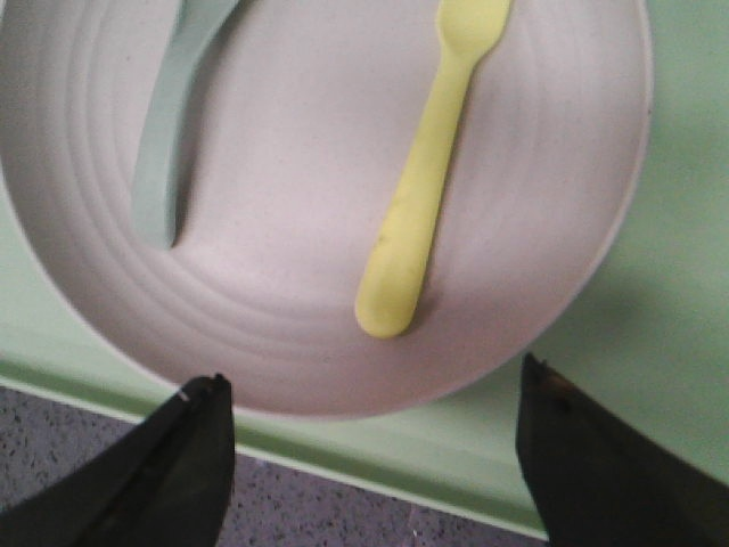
How far is the spot at column 150, row 505 from me, looking through this camera? I need it in inches. Format: JSON
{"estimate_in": 3.1}
How far is the spot at column 255, row 295 from me, looking through this camera? I need it in inches. Format: JSON
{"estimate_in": 8.7}
How far is the spot at column 390, row 286 from me, looking through this camera? I need it in inches. Format: JSON
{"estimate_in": 8.2}
How far is the spot at column 677, row 76 from me, looking through this camera? I need it in inches. Format: JSON
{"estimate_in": 8.5}
